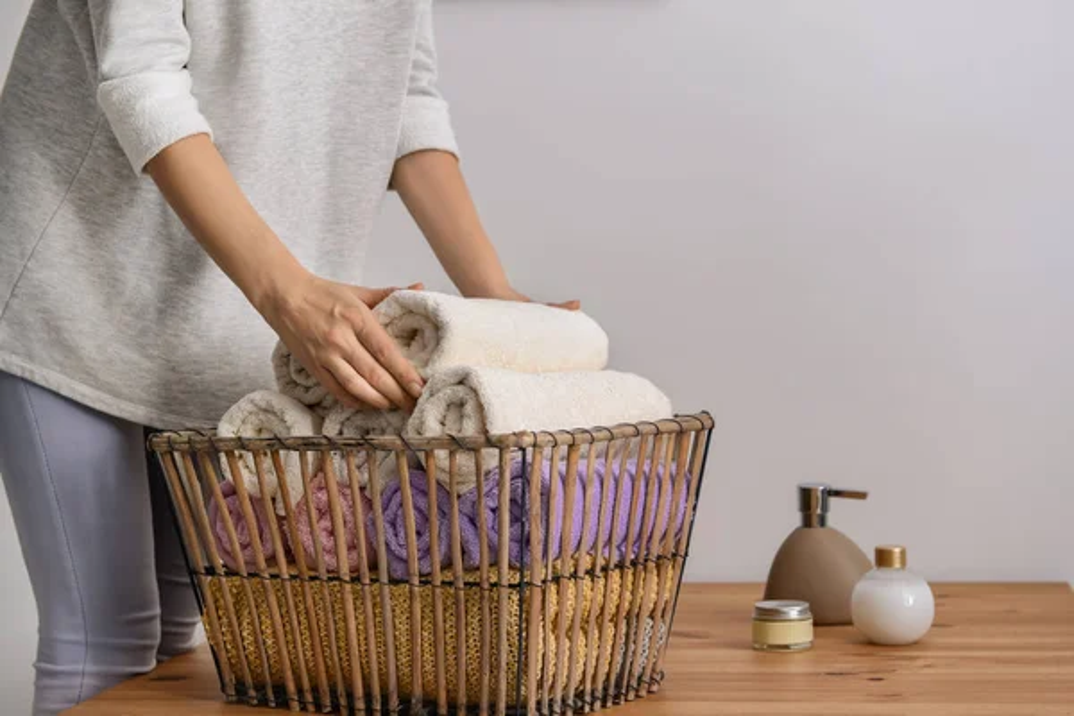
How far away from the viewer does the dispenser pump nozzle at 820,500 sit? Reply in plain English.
Its depth is about 2.25 m.
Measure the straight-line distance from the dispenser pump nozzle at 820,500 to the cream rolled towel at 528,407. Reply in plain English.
Estimated: 0.68 m.
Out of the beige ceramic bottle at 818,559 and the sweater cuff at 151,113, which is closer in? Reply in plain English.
Looks like the sweater cuff.
